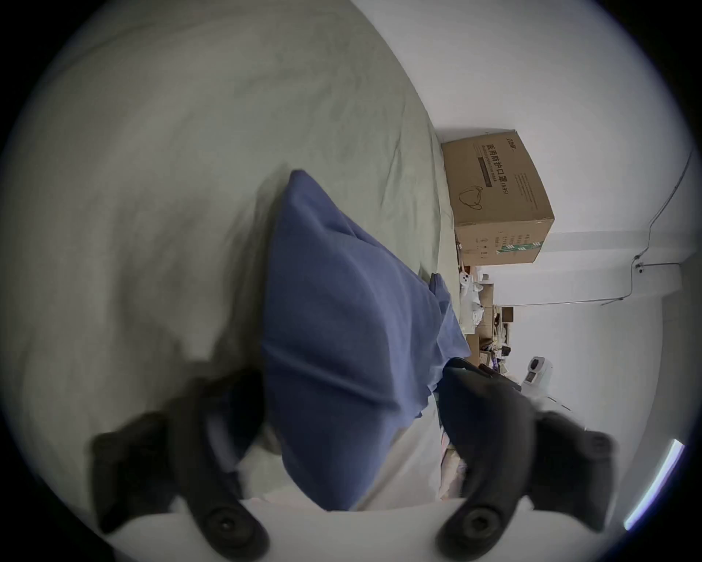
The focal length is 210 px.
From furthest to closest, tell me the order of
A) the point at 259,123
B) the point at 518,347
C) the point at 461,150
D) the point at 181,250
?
the point at 518,347 → the point at 461,150 → the point at 259,123 → the point at 181,250

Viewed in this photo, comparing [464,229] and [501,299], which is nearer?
[464,229]

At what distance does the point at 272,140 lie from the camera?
0.307 feet

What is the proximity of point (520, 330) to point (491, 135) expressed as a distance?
2.702 m

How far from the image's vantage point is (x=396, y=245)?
0.225 meters

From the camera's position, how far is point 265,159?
0.302 feet

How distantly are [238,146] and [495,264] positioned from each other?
55.85 inches

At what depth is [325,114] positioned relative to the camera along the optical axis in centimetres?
13.2

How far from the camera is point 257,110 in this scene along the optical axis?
0.083 m

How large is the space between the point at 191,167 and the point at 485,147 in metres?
1.298

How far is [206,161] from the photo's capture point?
2.59 inches

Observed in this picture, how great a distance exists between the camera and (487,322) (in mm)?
1597

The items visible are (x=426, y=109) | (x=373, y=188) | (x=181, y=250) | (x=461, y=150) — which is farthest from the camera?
(x=461, y=150)

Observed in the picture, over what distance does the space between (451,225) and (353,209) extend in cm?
72.4

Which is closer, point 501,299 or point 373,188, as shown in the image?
point 373,188

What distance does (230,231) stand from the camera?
80 mm

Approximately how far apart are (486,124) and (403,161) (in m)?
1.061

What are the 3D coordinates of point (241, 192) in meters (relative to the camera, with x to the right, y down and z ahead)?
(-0.051, -0.042, 0.083)

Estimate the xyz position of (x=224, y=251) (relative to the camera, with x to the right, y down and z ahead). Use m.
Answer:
(-0.054, -0.013, 0.078)

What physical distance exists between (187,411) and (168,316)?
40 millimetres

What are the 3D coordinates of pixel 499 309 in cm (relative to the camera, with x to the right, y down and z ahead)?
(207.4, 38.2, 242.3)

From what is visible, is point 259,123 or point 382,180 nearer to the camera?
point 259,123

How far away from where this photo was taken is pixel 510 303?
8.145 feet
